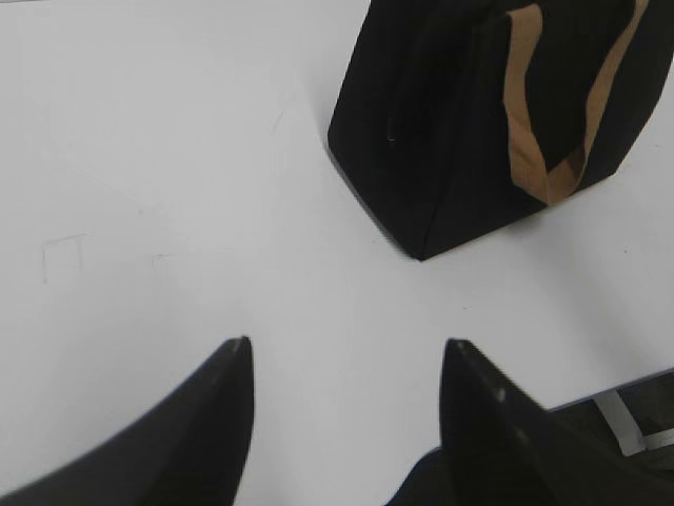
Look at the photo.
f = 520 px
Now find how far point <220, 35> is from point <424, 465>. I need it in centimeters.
50.8
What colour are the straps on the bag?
Tan or light brown
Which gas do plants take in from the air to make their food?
Carbon dioxide
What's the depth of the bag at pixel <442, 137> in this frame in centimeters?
34.0
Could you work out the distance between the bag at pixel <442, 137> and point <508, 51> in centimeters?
6.5
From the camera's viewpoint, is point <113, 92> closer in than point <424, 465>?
No.
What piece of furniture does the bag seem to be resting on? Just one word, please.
Table
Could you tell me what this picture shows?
A black fabric bag with tan straps sits on a white tabletop, with two dark gripper fingers reaching in from the bottom edge.
